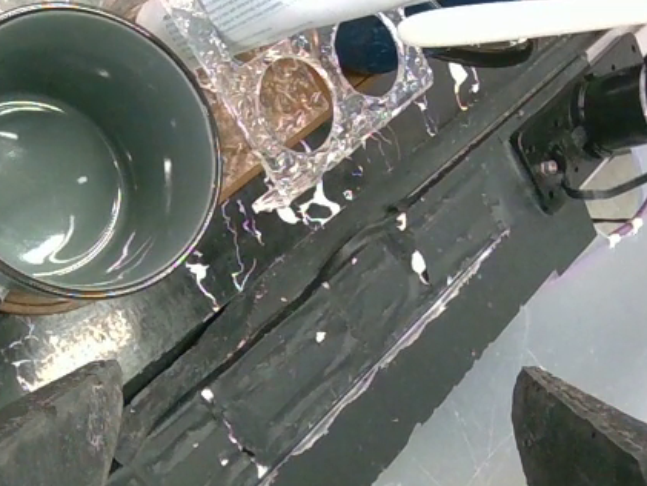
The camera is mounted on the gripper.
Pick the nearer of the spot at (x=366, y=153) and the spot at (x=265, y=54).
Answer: the spot at (x=265, y=54)
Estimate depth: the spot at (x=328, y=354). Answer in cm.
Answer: 39.1 centimeters
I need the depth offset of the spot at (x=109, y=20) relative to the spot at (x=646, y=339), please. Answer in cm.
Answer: -37.6 centimeters
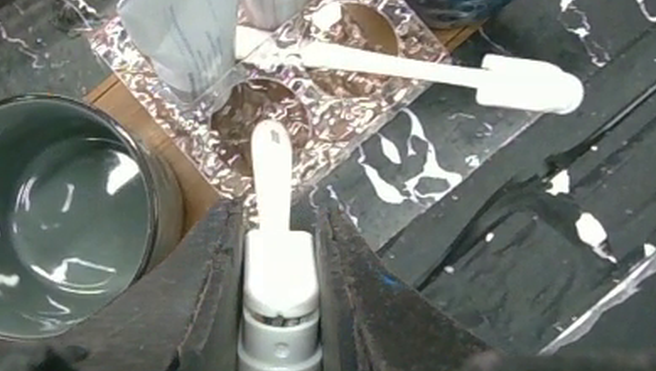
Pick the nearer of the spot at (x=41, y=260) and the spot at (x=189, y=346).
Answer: the spot at (x=189, y=346)
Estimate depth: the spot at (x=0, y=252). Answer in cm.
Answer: 30.5 centimeters
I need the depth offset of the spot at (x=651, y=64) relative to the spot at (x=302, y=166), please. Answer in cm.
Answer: 11.8 centimeters
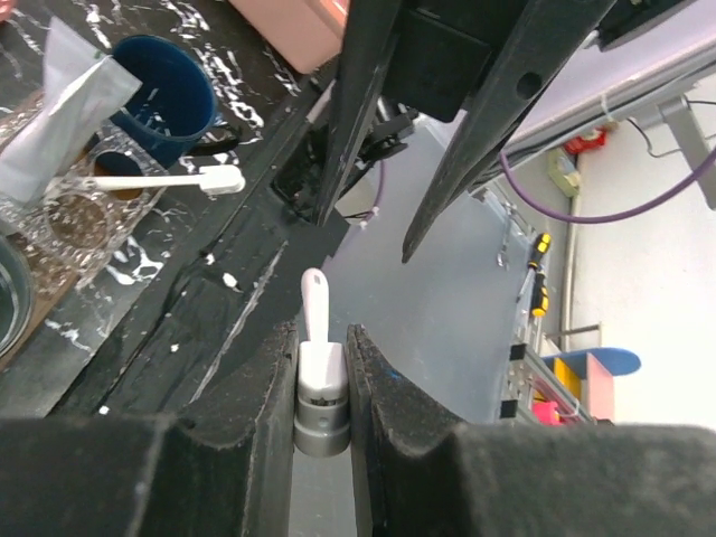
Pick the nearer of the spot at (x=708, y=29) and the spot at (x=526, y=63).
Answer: the spot at (x=526, y=63)
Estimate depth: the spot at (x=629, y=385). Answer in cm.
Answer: 237.8 centimeters
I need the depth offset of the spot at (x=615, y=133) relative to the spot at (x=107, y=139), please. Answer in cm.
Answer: 336.4 centimeters
